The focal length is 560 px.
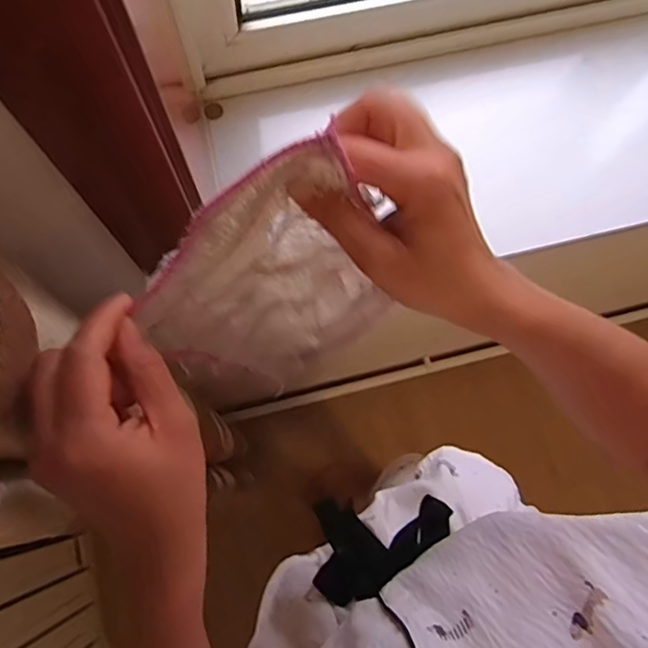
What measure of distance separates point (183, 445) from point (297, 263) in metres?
0.144

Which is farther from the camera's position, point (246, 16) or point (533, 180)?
point (533, 180)

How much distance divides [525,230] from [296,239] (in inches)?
32.89

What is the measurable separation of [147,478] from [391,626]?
0.178 metres

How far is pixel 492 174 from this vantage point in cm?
104.4

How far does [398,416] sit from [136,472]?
130.5 centimetres

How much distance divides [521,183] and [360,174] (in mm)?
853

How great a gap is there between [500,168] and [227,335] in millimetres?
795

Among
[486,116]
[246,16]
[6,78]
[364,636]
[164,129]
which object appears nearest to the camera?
[6,78]

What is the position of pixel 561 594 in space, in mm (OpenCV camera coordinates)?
(123, 141, 291)

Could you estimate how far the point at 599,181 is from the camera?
3.158 ft

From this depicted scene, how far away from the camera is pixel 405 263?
0.293 meters

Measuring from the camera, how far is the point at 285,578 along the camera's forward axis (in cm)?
59.1

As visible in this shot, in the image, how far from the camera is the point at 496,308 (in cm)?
31.2

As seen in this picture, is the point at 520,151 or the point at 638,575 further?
the point at 520,151

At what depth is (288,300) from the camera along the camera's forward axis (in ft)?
1.366

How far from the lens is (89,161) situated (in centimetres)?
31.4

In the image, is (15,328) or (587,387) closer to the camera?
(15,328)

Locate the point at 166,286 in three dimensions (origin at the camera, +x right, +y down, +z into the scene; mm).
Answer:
(-84, -20, 300)

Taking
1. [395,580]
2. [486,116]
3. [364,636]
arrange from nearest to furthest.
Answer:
[364,636] → [395,580] → [486,116]

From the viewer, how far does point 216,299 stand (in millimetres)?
354

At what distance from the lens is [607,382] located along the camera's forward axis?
352 mm

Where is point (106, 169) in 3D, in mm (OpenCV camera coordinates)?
(-126, -89, 323)
